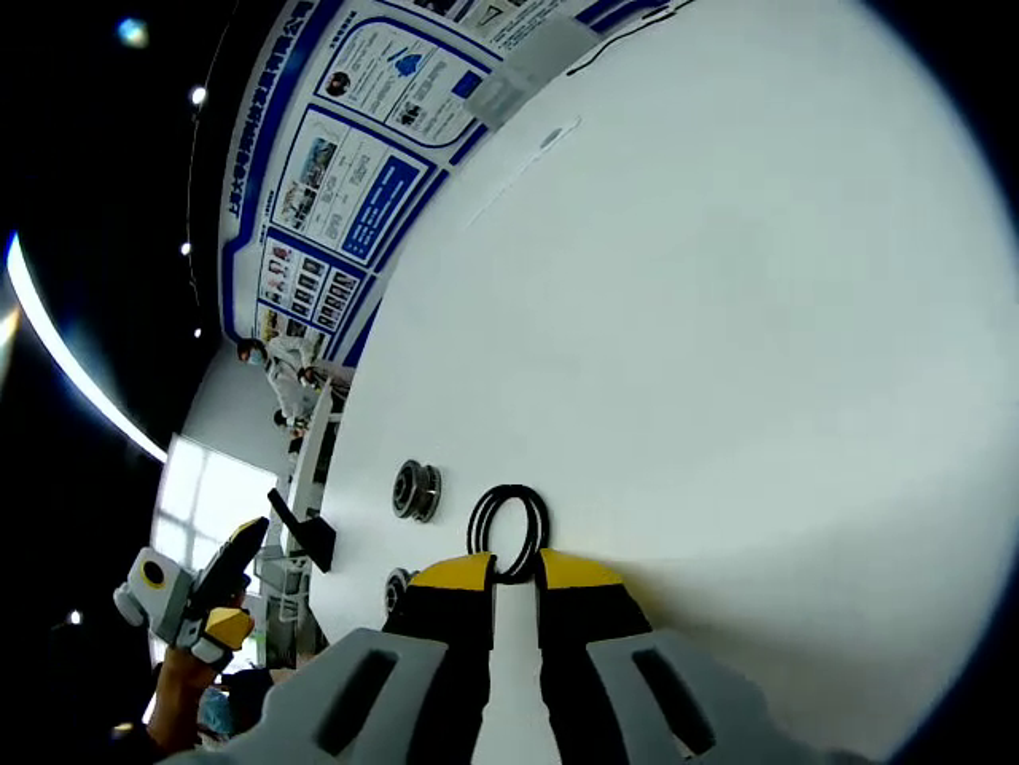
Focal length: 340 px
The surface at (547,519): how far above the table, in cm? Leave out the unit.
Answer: 0.0
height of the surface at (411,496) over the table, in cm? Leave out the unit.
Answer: 1.8
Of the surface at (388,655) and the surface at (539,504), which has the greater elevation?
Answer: surface at (388,655)
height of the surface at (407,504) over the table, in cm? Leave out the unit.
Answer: 1.8
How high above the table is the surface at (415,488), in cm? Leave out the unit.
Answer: 1.7
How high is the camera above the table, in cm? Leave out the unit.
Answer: 10.0
